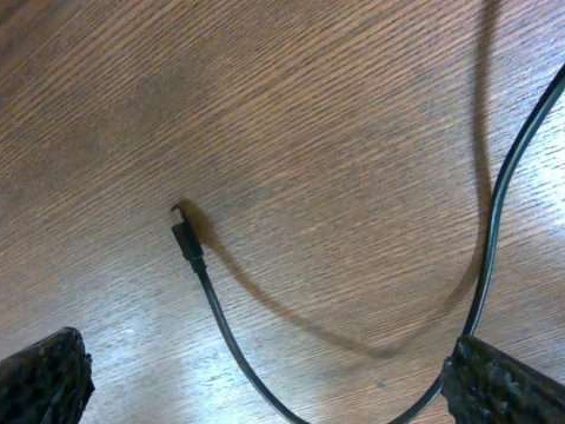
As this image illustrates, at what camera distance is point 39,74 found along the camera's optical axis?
164 mm

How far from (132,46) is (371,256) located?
0.451 ft

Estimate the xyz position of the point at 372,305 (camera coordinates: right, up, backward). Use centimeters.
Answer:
(4.4, -4.6, -18.9)

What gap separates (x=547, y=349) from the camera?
186 mm

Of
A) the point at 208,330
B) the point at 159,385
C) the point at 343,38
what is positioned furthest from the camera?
the point at 159,385

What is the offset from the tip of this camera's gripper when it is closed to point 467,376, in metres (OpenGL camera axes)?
(0.045, -0.003, 0.007)

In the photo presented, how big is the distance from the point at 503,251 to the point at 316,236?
82 millimetres

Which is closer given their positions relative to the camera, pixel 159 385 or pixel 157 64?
pixel 157 64

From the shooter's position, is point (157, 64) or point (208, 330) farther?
point (208, 330)

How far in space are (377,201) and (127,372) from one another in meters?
0.182

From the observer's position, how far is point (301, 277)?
0.616 ft

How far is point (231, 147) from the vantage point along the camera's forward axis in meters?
0.166

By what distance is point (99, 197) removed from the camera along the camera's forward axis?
18.4cm

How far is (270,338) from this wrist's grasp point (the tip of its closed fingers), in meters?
0.116

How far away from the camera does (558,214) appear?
0.160 metres

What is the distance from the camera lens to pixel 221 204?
178 mm

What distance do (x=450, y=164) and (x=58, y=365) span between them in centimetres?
14.9

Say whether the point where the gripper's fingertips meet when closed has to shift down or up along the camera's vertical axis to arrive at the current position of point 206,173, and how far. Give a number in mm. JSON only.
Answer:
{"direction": "up", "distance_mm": 52}

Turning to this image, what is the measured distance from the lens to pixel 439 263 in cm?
17.6

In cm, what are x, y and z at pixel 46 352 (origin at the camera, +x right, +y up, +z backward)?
(-4.9, -2.9, -7.8)

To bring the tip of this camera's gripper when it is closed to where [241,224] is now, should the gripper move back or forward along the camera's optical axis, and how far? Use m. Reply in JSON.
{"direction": "forward", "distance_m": 0.085}

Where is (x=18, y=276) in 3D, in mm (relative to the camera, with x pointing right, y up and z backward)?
(-151, -37, -212)

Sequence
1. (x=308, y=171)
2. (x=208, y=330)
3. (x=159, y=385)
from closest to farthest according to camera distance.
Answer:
(x=308, y=171) → (x=208, y=330) → (x=159, y=385)

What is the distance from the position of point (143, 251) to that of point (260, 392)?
0.098 m

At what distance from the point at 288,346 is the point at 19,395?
0.497 feet

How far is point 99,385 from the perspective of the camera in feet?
0.786

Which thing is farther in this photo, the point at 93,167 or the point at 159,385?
the point at 159,385
